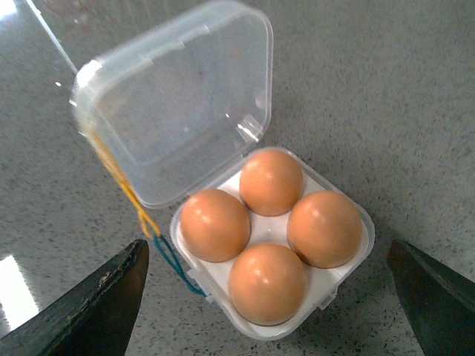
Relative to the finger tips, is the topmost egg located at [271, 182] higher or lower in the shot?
higher

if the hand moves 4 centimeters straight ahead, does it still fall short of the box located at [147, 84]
yes

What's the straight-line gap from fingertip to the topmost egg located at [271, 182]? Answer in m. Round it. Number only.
0.08

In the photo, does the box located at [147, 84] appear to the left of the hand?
yes

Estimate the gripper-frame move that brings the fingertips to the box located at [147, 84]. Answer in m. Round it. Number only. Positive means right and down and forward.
[-0.05, -0.04, 0.08]

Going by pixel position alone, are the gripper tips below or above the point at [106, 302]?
above

